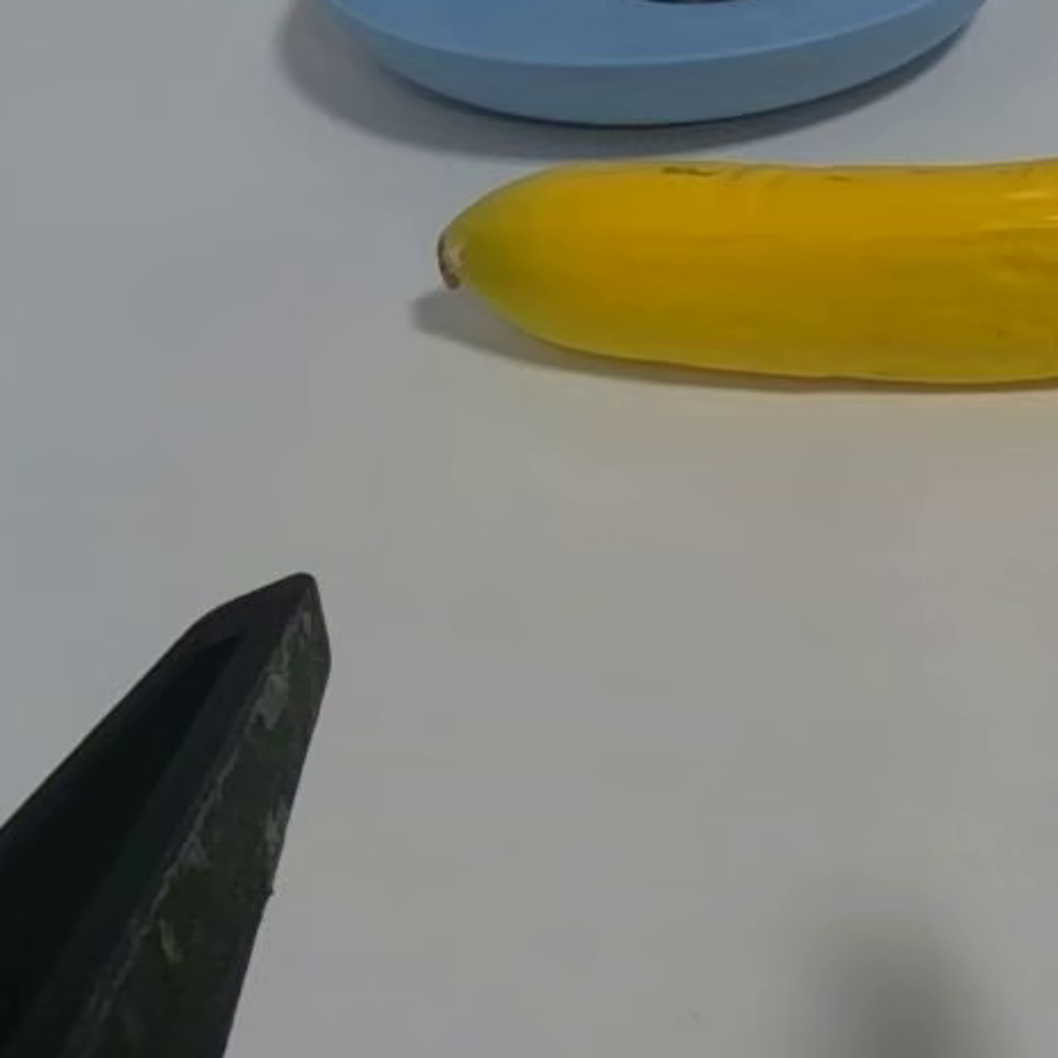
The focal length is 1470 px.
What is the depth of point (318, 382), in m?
0.303
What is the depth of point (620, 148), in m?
0.364
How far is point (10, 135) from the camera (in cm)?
39.2
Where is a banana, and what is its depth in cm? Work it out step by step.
Location: (1029, 271)
Opposite edges: (900, 167), (920, 382)
Span in the image = √((920 − 900)² + (382 − 167)²) = 216 px
Actual span ≈ 4.0 cm
Depth = focal length × actual span ÷ span in the image = 1470 × 4.0 ÷ 216 = 27.2 cm
